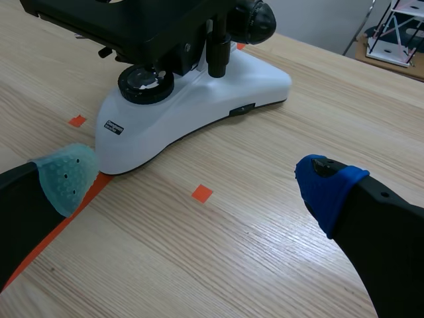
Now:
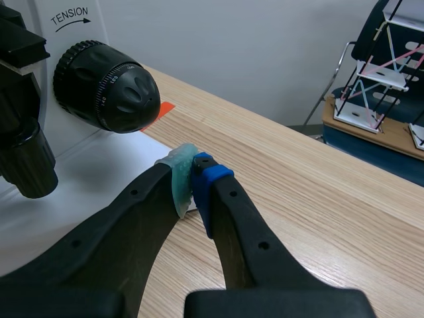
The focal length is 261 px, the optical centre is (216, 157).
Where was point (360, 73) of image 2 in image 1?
[394, 9]
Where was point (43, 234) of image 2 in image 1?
[210, 105]
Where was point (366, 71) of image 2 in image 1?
[400, 6]
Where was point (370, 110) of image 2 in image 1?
[402, 46]
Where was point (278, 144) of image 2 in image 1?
[328, 64]
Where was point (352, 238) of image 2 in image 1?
[384, 118]
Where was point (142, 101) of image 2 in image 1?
[271, 22]
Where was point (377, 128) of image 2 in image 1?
[408, 62]
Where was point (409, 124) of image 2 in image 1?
out of view
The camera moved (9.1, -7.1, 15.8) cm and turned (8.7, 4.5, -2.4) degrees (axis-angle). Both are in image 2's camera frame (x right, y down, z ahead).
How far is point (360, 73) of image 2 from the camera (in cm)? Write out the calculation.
Match in image 1: (394, 9)
Lens distortion: small
Without the rotation = (394, 9) rotated by (-8.7, -4.5, 2.4) degrees = (360, 69)
Parallax in y = 69 - 73 = -4 px, too small to triangulate
Estimated depth ≈ 80.8 cm
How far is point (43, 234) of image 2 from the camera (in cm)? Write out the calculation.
Match in image 1: (210, 105)
Lens distortion: small
Without the rotation = (210, 105) rotated by (-8.7, -4.5, 2.4) degrees = (191, 145)
Parallax in x = 191 - 43 = 148 px
Pixels from centre = 191 - 216 = -25 px
Depth = (focal length * move right - pixels from centre * move ahead) / parallax = (261 * 9.1 - (-25) * 15.8) / 148 = (2375.1 - (-395)) / 148 = 2770.1 / 148 = 18.7 cm
